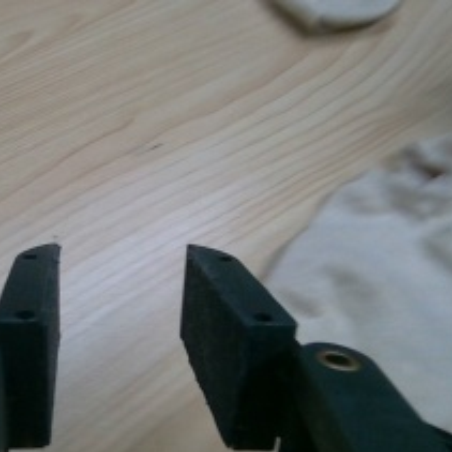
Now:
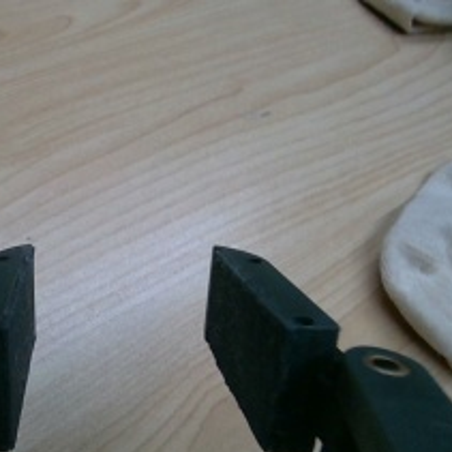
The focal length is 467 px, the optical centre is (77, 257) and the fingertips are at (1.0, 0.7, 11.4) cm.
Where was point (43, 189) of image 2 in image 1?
out of view
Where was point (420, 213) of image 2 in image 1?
[306, 250]
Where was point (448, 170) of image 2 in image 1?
[346, 191]
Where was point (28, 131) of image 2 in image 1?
out of view
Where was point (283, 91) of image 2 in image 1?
[176, 118]
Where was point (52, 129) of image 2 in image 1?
out of view
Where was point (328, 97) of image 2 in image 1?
[226, 119]
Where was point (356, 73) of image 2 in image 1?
[259, 86]
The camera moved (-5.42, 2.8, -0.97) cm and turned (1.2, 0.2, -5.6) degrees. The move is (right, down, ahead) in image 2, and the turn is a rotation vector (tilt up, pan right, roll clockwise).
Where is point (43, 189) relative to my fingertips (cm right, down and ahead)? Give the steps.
Match in image 1: out of view, so can't triangulate
Depth: about 19.1 cm
Right of the camera = (x - centre x) * depth / focal length = (43 - 77) * 19.1 / 467 = -1.4 cm
Down from the camera = (y - centre y) * depth / focal length = (189 - 257) * 19.1 / 467 = -2.8 cm
Offset = (right, down, depth) - fingertips = (-1.4, -2.8, 19.1) - (1.0, 0.7, 11.4) = (-2.4, -3.5, 7.7) cm
Is that point where the fingertips would close? no
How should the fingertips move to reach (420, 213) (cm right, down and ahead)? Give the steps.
Match in image 1: (306, 250)
Lens distortion: small
With the camera's turn undone = (306, 250) rotated by (-1.2, -0.2, 5.6) degrees = (303, 282)
Parallax in x = 303 - 420 = -117 px
Pixels from centre = 303 - 77 = 226 px
Depth = (focal length * move right - pixels from centre * move ahead) / parallax = (467 * (-5.42) - 226 * (-0.97)) / (-117) = (-2531.14 - (-219.22)) / (-117) = -2311.92 / (-117) = 19.8 cm
Right of the camera: about 14.8 cm
Down from the camera: about -1.9 cm
Offset = (right, down, depth) - fingertips = (14.8, -1.9, 19.8) - (1.0, 0.7, 11.4) = (13.8, -2.6, 8.4) cm
Is that point where the fingertips would close? no
